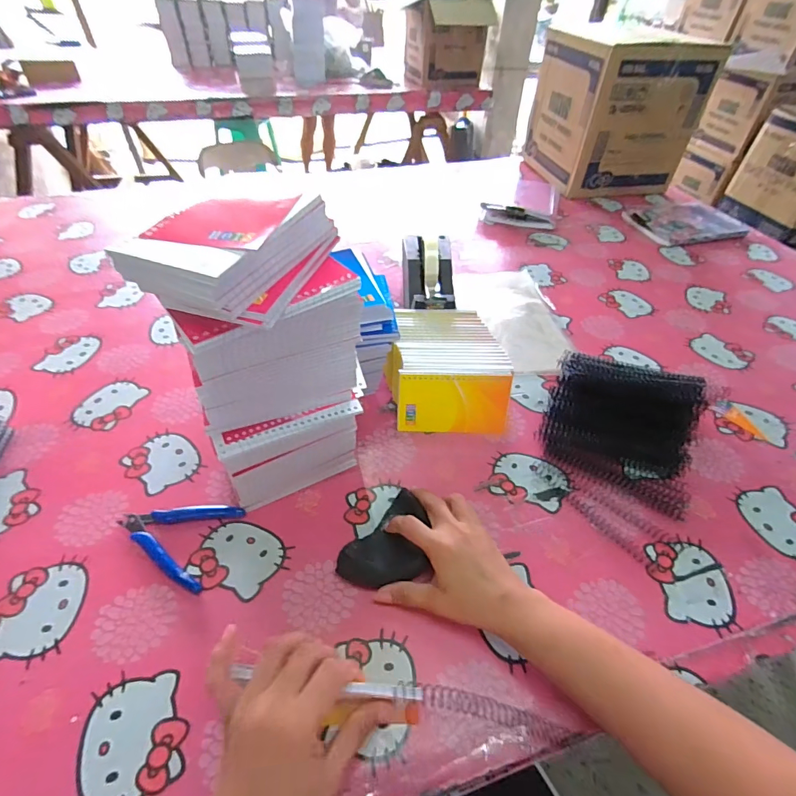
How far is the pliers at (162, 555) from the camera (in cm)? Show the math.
Edges: (126, 516), (245, 515)
Physical size parallel to the image plane ≈ 11.9 cm
Size in pixels = √((245 - 126)² + (516 - 515)²) = 119 px
Focal length ≈ 420 px
Distance = focal length · physical size / size in pixels = 420 · 11.9 / 119 = 42.0 cm
